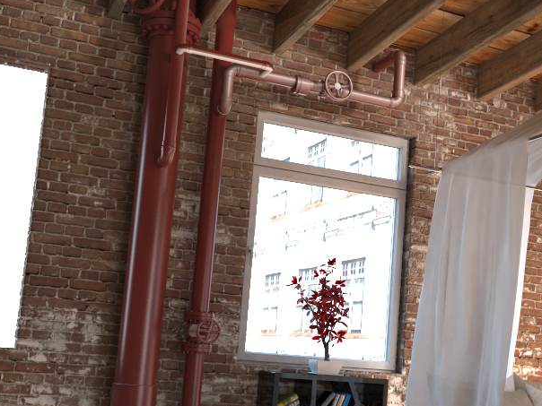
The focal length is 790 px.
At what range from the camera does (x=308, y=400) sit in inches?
204

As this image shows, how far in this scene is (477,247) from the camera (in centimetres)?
408

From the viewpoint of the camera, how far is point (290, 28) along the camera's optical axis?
17.9 feet

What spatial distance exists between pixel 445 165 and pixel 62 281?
245cm

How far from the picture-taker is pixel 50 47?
5.17 meters

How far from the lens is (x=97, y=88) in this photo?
5.24 metres

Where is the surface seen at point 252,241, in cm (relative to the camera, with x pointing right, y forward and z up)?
(-13, 555, -27)

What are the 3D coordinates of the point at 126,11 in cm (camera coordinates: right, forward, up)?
(-97, 539, 127)

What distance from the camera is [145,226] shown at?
491 centimetres

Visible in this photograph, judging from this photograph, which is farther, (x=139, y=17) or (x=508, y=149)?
(x=139, y=17)

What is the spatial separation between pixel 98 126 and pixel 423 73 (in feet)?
8.07

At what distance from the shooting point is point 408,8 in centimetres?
515

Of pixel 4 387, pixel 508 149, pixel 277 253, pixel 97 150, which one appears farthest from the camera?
pixel 277 253

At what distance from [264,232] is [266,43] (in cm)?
135

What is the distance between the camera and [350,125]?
5930mm

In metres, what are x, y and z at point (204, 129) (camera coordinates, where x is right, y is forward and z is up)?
(-0.46, 5.47, 0.50)

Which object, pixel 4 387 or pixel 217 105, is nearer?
pixel 4 387

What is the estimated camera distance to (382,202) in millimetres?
5999

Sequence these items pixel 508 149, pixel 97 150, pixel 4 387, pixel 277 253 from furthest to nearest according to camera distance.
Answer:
1. pixel 277 253
2. pixel 97 150
3. pixel 4 387
4. pixel 508 149

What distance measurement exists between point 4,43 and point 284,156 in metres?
2.00

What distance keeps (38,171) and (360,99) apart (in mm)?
2186

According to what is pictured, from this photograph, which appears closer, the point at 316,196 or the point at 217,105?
the point at 217,105

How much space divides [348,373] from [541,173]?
1957 millimetres
